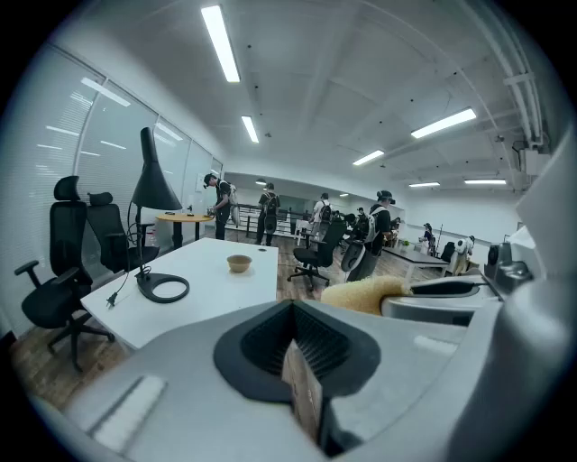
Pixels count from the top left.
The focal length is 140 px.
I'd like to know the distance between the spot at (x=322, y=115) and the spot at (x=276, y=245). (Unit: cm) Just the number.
359
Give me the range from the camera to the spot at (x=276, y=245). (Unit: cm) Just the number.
369
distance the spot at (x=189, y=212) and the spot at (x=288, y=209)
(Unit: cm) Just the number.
342
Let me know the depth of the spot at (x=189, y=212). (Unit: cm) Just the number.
215
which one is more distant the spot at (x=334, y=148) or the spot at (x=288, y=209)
spot at (x=288, y=209)
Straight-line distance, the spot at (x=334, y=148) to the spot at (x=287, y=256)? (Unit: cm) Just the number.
374
